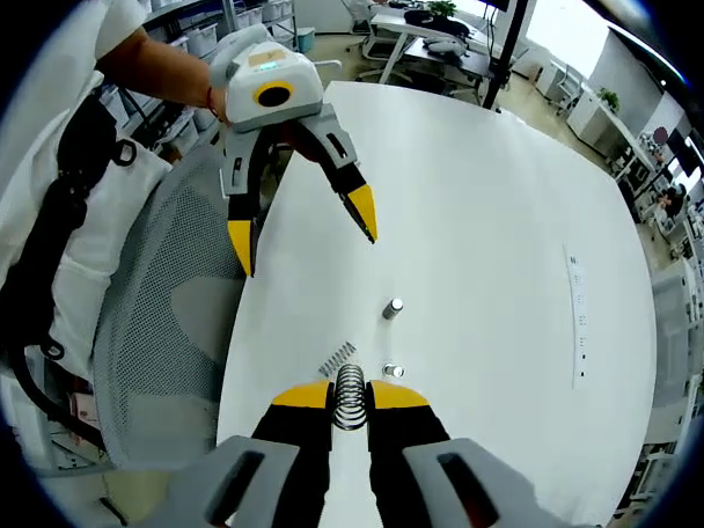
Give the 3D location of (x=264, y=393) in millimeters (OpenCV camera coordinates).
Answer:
(-112, 165, 267)

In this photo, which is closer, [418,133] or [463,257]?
[463,257]

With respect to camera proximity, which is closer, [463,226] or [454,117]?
[463,226]

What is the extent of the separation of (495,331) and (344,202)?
0.910ft

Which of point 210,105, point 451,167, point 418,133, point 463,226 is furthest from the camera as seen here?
point 418,133

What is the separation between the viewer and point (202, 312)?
0.295 m

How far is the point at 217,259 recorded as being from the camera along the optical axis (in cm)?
31.5

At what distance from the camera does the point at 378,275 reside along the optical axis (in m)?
0.333

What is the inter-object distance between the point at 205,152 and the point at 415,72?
8.186 ft

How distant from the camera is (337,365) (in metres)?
0.284

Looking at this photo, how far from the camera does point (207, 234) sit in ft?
0.984

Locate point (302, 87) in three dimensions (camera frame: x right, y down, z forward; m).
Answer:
(-0.034, -0.124, 0.137)

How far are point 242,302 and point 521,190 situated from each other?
1.851 feet

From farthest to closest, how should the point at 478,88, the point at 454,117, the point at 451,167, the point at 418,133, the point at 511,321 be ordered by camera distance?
the point at 478,88, the point at 454,117, the point at 418,133, the point at 451,167, the point at 511,321

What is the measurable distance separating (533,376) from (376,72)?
2.600 metres

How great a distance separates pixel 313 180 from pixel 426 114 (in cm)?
35.2

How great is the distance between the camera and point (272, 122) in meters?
0.171

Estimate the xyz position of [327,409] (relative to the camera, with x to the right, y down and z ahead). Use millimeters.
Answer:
(-9, 54, 79)

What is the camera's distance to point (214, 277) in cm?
31.4

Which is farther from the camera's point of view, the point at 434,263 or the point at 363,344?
the point at 434,263

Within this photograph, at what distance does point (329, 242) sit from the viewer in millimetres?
352

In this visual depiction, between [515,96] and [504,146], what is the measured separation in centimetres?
314.4

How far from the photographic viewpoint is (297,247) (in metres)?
0.348
